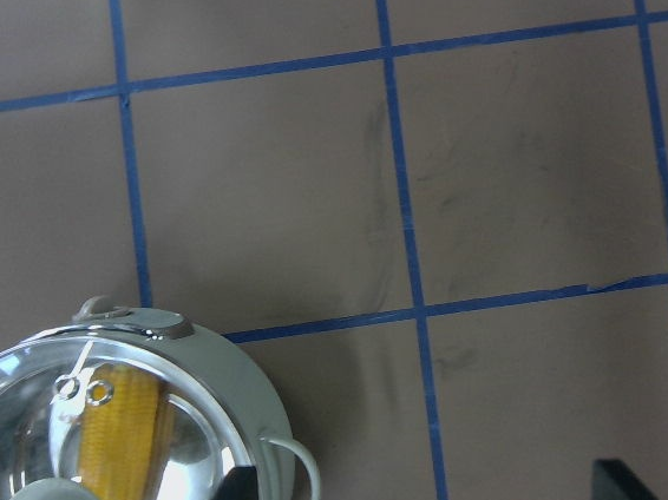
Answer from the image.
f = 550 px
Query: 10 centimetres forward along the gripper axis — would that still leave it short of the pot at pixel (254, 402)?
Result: yes
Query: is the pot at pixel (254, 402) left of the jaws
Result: yes
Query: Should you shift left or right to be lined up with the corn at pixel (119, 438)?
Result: left
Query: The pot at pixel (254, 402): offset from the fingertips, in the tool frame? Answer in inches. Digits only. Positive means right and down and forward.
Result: -4.1, 2.3, 9.1
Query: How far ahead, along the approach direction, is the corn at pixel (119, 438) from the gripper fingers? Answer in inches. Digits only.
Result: 9.1
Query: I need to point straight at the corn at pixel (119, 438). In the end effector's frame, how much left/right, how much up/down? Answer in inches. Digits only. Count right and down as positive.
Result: -8.0, 3.3
